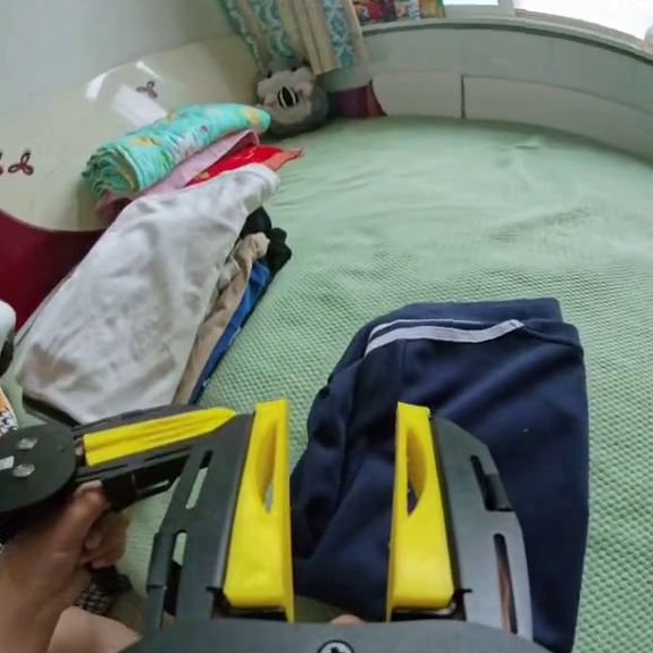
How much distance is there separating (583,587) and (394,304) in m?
0.316

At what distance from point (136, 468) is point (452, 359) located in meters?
0.254

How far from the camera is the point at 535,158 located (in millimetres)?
667

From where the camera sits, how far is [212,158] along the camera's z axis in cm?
80.6

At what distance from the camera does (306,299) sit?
0.399 metres

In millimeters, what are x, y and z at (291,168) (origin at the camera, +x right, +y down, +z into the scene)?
(-103, -460, 892)

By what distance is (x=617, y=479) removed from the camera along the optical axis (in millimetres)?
159

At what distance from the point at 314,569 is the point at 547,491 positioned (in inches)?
6.69

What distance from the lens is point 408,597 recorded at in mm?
46

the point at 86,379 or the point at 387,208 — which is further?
the point at 387,208

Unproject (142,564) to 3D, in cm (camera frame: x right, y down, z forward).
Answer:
(-19.4, 22.1, 22.6)

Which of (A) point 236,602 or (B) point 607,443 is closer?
(A) point 236,602

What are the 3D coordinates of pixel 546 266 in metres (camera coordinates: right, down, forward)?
(0.268, -0.091, 0.344)

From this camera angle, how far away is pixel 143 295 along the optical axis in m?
0.307

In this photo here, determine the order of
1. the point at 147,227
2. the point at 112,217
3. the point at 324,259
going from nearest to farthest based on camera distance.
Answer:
the point at 147,227 → the point at 324,259 → the point at 112,217

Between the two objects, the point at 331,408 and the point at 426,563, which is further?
the point at 331,408

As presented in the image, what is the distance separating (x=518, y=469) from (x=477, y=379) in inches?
3.46

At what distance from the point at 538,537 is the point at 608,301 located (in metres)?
0.289

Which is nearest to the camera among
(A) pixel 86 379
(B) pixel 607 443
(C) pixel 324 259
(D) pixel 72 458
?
(D) pixel 72 458

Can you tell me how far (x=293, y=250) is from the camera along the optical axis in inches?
19.65

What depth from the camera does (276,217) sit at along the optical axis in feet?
2.056

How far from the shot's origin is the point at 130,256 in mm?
339

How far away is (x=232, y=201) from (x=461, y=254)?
278 mm
